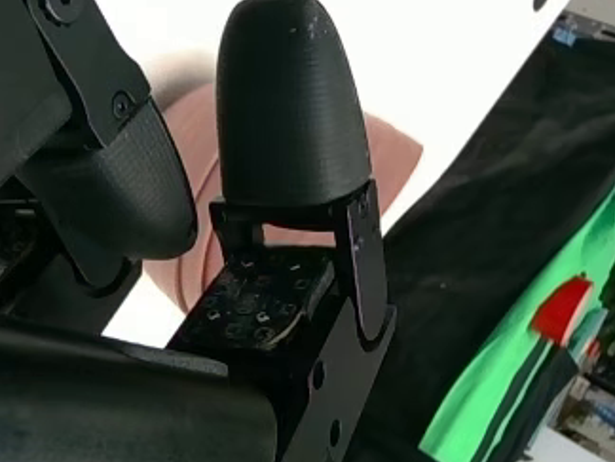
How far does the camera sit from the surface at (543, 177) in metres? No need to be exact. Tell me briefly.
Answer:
The surface at (543, 177) sits about 0.96m away.
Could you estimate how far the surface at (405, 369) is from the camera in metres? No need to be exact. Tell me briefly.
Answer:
The depth is 0.91m.
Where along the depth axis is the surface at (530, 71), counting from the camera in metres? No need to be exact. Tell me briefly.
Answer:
Estimated at 1.01m.
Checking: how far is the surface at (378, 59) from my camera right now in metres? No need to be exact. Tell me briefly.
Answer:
Roughly 0.51m.
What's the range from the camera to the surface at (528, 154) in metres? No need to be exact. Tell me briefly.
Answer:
0.97m or so.
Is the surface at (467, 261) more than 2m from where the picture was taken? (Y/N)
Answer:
N
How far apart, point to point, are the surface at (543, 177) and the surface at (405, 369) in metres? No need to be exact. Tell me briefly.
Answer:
Looks like 0.30m.
